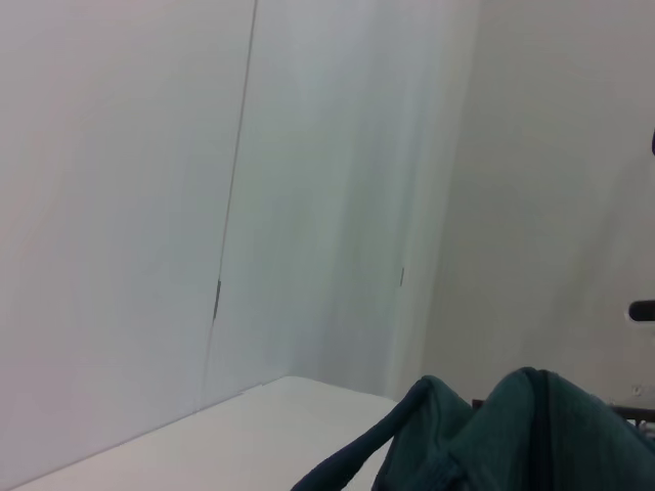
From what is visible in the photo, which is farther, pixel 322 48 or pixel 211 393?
pixel 322 48

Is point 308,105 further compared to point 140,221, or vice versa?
point 308,105

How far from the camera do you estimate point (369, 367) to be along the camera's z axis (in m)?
1.243

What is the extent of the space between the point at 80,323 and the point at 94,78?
195 millimetres

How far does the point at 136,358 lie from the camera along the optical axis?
58.1 centimetres

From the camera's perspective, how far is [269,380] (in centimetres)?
84.3

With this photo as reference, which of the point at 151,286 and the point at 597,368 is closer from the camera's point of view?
the point at 151,286

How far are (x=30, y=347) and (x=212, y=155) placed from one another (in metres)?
0.262

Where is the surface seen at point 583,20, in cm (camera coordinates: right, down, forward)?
(66.6, -57.8, 159.4)

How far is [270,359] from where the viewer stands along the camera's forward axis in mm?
835

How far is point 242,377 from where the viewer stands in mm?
771

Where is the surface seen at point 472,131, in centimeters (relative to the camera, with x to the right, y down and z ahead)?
(40.7, -31.5, 168.0)

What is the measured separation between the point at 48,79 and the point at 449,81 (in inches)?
45.71

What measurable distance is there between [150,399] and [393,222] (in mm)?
725

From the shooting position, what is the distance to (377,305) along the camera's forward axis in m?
1.222

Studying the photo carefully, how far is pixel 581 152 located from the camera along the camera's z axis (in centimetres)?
158.2

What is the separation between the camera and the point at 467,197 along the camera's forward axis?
5.496 feet

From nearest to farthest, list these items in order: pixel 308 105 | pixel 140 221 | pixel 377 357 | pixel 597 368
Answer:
pixel 140 221
pixel 308 105
pixel 377 357
pixel 597 368

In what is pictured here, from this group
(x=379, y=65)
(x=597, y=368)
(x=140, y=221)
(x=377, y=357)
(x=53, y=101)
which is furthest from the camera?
(x=597, y=368)

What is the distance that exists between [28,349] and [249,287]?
314 mm

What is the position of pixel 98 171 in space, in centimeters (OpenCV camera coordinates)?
(-17.8, -6.2, 50.2)

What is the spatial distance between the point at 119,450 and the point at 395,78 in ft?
2.607

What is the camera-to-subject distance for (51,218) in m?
0.467
